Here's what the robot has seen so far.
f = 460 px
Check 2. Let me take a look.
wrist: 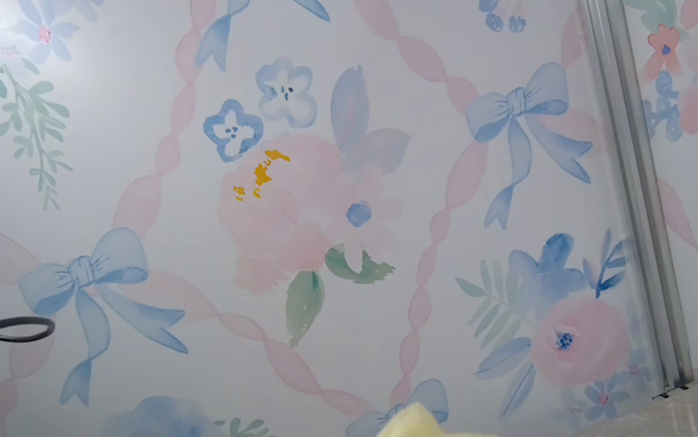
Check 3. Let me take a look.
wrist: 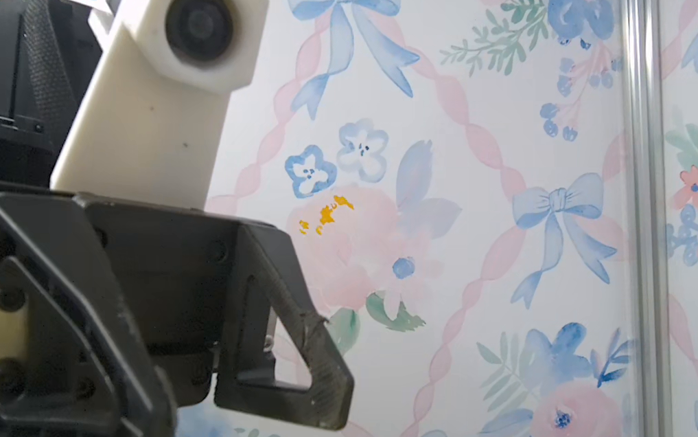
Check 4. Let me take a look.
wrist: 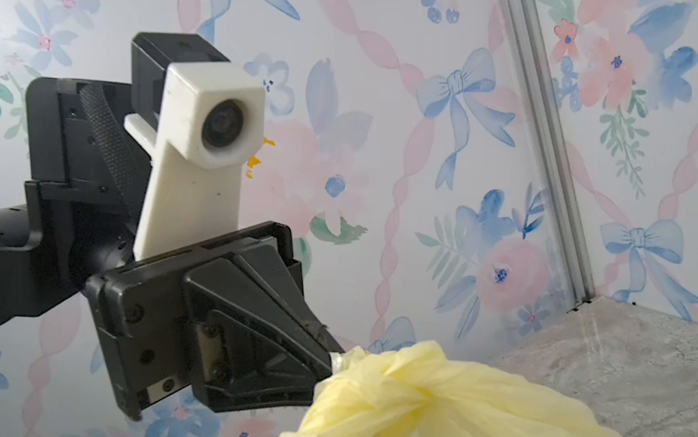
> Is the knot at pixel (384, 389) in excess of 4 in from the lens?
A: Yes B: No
A: Yes
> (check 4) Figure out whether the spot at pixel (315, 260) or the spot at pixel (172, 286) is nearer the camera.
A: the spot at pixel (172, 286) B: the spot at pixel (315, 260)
A: the spot at pixel (172, 286)
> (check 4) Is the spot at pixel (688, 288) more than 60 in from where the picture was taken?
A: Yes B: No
B: No
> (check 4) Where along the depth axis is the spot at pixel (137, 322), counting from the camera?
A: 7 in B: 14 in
A: 7 in
